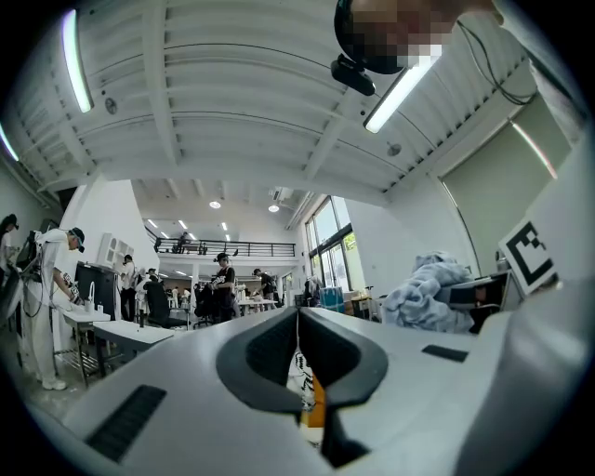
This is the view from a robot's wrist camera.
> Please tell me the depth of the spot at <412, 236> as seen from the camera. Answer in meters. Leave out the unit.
2.33
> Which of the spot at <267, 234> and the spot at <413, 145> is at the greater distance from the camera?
spot at <267, 234>
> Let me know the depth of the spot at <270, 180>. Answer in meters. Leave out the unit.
1.95
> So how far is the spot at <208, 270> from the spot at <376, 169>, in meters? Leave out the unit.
7.99
